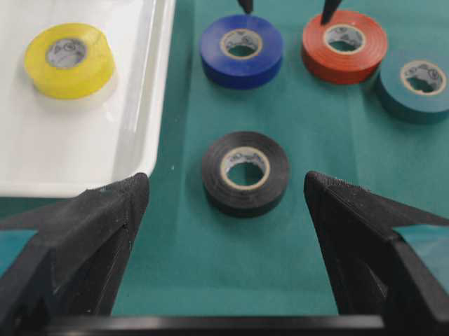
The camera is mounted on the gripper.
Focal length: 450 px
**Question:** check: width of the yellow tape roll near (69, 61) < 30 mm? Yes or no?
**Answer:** no

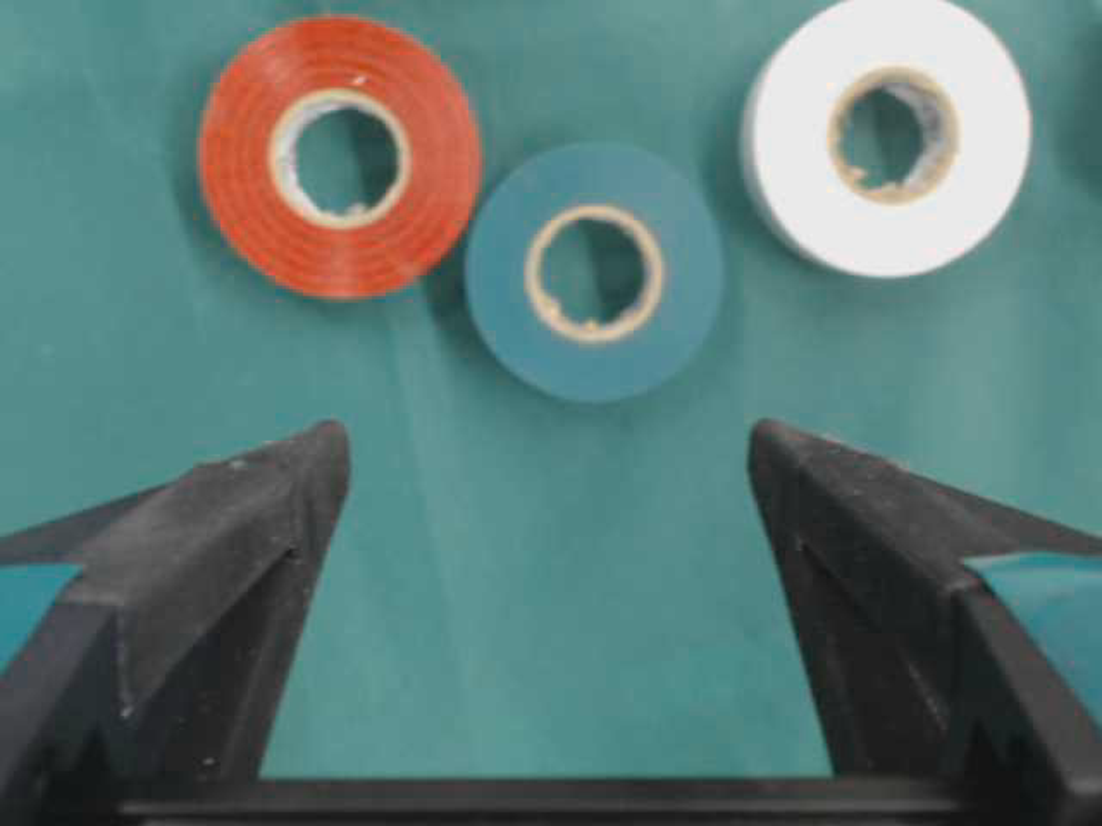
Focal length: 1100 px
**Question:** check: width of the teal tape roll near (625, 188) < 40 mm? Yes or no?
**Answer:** no

